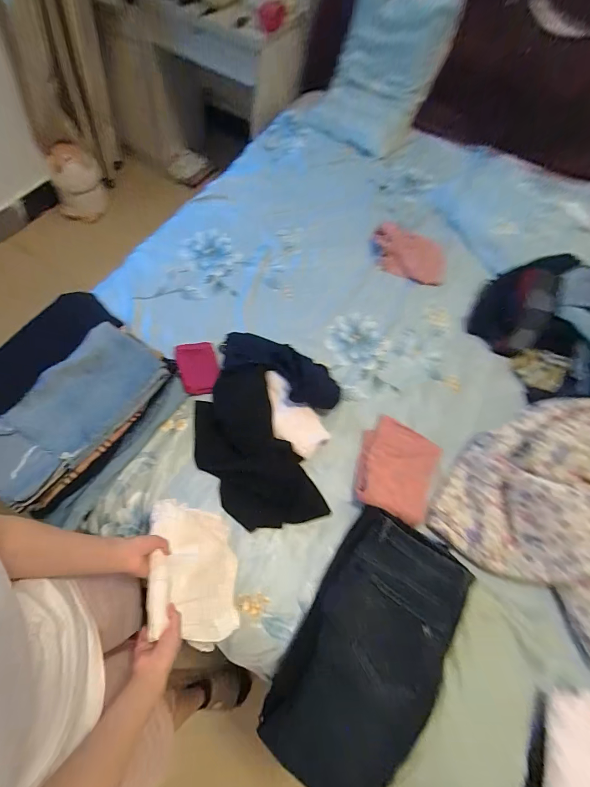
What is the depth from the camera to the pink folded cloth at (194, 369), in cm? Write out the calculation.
Edge pixels: (197, 342), (197, 397)
Actual size across the view ≈ 15.1 cm
Size in pixels = 397 - 342 = 55 px
Focal length ≈ 340 px
Distance = focal length * actual size / size in pixels = 340 * 15.1 / 55 = 93.3 cm
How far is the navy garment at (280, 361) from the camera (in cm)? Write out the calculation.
Edge pixels: (223, 342), (340, 398)
Actual size across the view ≈ 37.0 cm
Size in pixels = sqrt((340 - 223)^2 + (398 - 342)^2) = 130 px
Distance = focal length * actual size / size in pixels = 340 * 37.0 / 130 = 96.8 cm
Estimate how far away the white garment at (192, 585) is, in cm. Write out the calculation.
Edge pixels: (199, 509), (192, 646)
Actual size across the view ≈ 27.5 cm
Size in pixels = sqrt((199 - 192)^2 + (646 - 509)^2) = 137 px
Distance = focal length * actual size / size in pixels = 340 * 27.5 / 137 = 68.2 cm
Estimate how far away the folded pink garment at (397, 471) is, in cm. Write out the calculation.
Edge pixels: (408, 427), (385, 511)
Actual size across the view ≈ 22.0 cm
Size in pixels = sqrt((408 - 385)^2 + (511 - 427)^2) = 87 px
Distance = focal length * actual size / size in pixels = 340 * 22.0 / 87 = 86.0 cm
